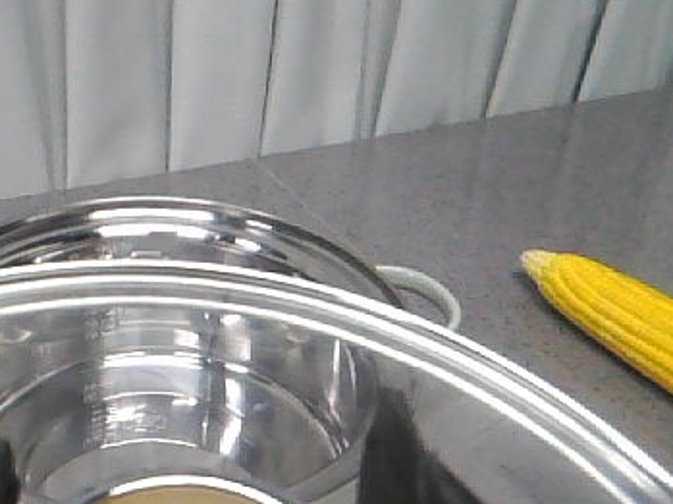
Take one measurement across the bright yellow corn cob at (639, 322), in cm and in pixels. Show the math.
Physical span ≈ 5.0 cm
Edges: (620, 356), (659, 291)
Apparent span = √((659 - 620)² + (356 - 291)²) = 76 px
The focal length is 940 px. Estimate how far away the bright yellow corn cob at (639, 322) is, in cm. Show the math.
Depth = focal length × physical span / apparent span = 940 × 5.0 / 76 = 61.8 cm
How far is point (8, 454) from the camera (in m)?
0.11
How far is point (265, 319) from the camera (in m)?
0.20
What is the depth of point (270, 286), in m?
0.20
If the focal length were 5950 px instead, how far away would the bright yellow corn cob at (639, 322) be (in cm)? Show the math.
Depth = focal length × physical span / apparent span = 5950 × 5.0 / 76 = 391.4 cm
